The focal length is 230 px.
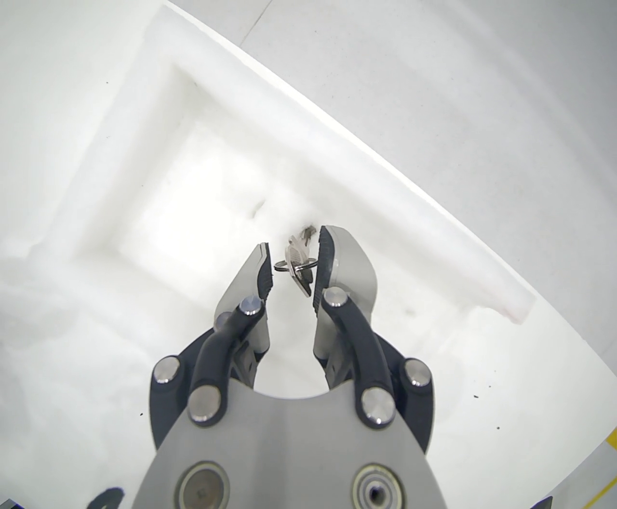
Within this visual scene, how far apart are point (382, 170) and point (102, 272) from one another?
222mm

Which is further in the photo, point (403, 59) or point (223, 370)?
point (403, 59)

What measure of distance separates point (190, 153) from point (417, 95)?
82.4 centimetres

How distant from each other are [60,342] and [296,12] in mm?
937

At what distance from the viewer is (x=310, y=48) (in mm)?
668

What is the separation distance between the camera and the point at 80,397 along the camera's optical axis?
199 mm

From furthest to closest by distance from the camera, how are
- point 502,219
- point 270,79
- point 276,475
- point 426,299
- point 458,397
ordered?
1. point 502,219
2. point 458,397
3. point 426,299
4. point 270,79
5. point 276,475

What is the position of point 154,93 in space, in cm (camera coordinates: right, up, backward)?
(-9.6, 10.3, -14.8)

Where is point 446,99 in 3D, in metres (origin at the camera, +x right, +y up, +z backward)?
(0.483, 0.479, -0.702)

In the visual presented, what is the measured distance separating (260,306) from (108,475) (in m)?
0.32

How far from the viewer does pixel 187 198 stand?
0.15 m

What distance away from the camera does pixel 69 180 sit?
160 mm

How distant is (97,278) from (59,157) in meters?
0.09

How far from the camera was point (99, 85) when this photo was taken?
0.483 ft

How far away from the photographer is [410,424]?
0.06m

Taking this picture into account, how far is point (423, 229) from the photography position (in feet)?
0.53

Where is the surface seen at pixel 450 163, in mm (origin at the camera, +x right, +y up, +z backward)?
(515, 279, -741)

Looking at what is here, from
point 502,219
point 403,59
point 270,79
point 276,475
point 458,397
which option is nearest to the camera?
point 276,475

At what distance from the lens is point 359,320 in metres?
0.08

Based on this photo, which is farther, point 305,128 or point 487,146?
point 487,146

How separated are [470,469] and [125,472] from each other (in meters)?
0.36

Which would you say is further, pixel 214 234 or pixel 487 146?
pixel 487 146

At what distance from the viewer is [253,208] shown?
0.512 feet
